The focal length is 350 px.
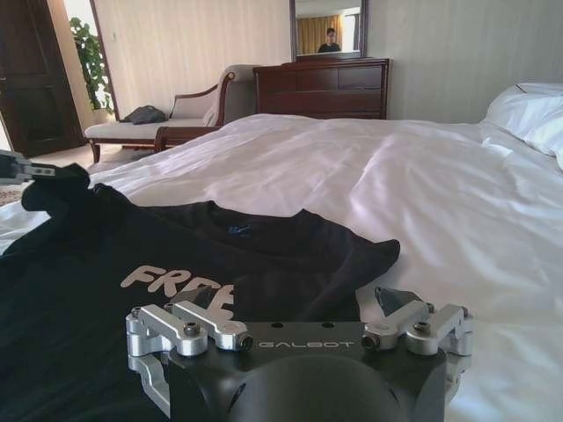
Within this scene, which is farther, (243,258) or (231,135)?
(231,135)

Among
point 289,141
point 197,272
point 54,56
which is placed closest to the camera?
point 197,272

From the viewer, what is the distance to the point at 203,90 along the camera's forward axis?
3.78 metres

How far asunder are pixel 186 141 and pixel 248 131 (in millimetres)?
641

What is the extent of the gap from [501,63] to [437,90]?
0.50 metres

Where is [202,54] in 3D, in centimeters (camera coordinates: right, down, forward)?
(-79.8, -169.4, 363.8)

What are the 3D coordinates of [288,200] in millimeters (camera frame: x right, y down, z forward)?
(19, -24, 596)

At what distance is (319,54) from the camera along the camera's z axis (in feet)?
10.55

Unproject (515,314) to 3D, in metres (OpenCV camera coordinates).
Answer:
(0.222, 0.093, 0.318)

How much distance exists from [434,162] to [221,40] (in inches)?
132.51

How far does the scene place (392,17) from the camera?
2934mm

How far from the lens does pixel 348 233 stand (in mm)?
476

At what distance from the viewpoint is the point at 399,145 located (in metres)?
0.87

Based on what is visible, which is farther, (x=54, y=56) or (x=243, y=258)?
(x=54, y=56)

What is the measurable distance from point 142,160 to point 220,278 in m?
0.71

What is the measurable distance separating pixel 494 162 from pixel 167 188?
0.71 meters

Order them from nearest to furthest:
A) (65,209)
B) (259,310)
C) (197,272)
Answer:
1. (259,310)
2. (197,272)
3. (65,209)

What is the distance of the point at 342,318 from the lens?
12.81 inches

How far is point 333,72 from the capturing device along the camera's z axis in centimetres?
282.4

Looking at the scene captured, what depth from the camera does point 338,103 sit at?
9.523 ft

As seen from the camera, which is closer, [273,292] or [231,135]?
[273,292]

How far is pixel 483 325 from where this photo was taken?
0.999ft

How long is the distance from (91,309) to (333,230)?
12.35 inches
